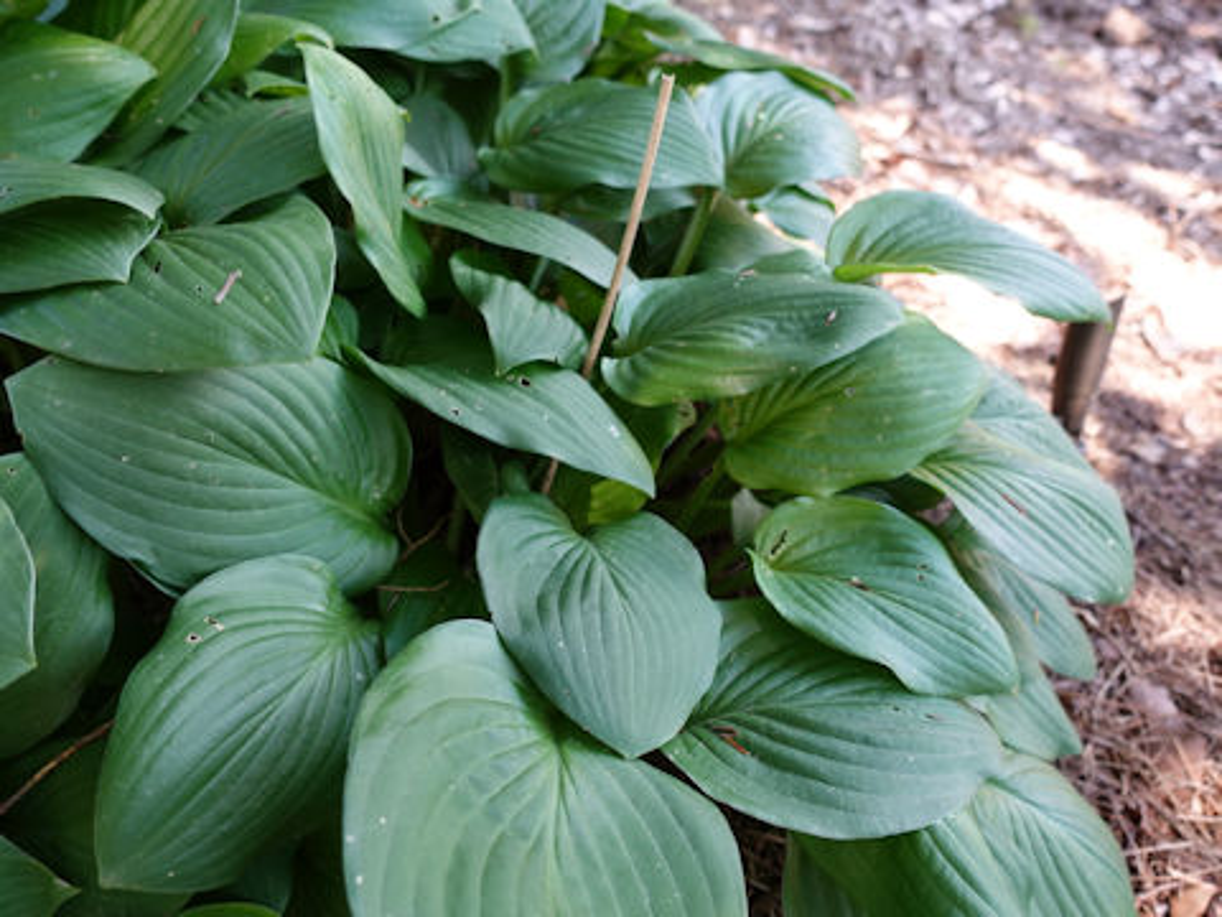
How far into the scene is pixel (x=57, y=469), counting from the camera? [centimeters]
83.3
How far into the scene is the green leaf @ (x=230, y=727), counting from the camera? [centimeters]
77.9
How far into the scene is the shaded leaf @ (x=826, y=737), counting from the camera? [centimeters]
84.2
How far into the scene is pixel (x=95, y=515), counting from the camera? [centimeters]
83.7
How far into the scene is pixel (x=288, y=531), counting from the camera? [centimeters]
87.7
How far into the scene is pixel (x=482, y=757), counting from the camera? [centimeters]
76.1
